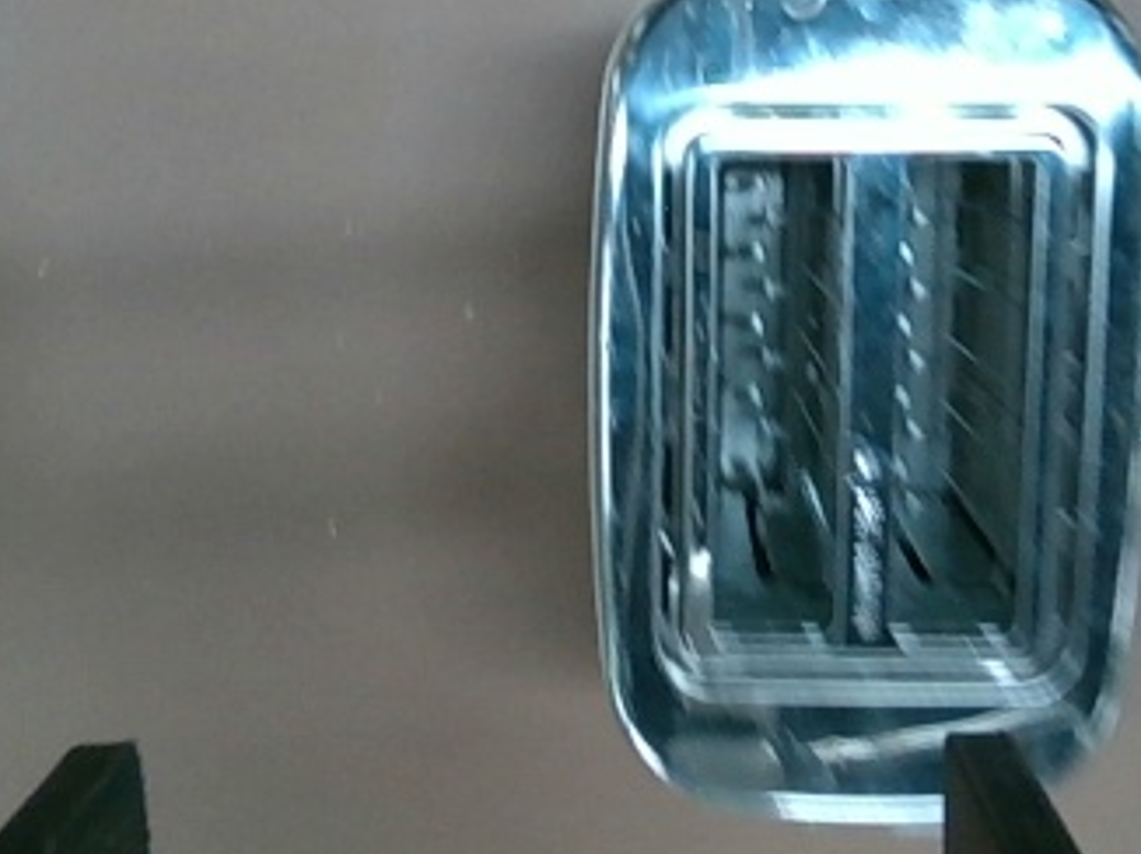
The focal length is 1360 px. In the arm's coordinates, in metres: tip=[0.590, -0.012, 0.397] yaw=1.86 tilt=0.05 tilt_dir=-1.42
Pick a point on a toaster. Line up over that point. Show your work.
Toaster: pixel (876, 369)
Going straight down, the gripper lands at: (625, 398)
Offset right in the image ≈ 0.070 m
Offset up in the image ≈ 0.007 m
Image right, in the arm's axes = (cos(yaw), sin(yaw)) = (cos(1.86), sin(1.86)) = (-0.285, 0.958)
Image up, in the arm's axes = (-sin(yaw), cos(yaw)) = (-0.958, -0.285)
Move = offset right * image right + offset up * image up = 0.070 * (-0.285, 0.958) + 0.007 * (-0.958, -0.285) = (-0.027, 0.065) m
New position = tip + move = (0.590, -0.012) + (-0.027, 0.065) = (0.563, 0.053) m
Length of the move = sqrt((-0.027)^2 + 0.065^2) = 0.070 m
Lined up to begin with (within 0.02 m)? 0.070 >= 0.02, so no
